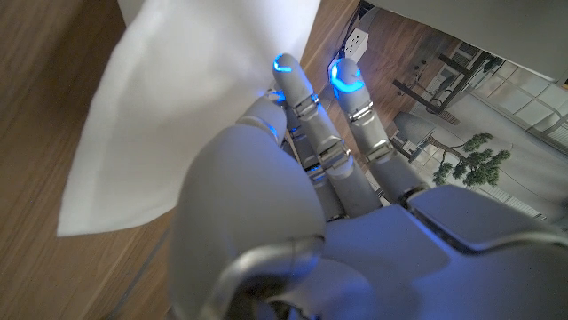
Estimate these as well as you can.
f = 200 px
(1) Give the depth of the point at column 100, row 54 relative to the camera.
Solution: roughly 20.3cm
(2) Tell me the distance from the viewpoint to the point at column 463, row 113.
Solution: roughly 61.7cm
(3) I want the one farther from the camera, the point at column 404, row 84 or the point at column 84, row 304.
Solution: the point at column 404, row 84
